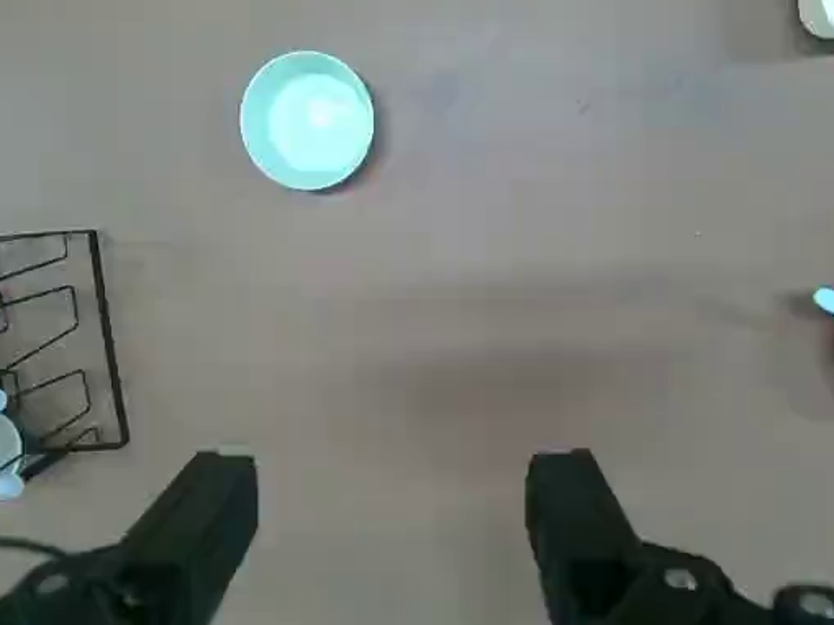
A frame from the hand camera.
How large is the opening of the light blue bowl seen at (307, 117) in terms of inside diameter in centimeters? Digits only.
11.1
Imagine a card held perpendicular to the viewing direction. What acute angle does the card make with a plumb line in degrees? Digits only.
76
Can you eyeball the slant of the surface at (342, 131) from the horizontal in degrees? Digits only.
3
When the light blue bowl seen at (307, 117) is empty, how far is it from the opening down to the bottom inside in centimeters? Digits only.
3.6
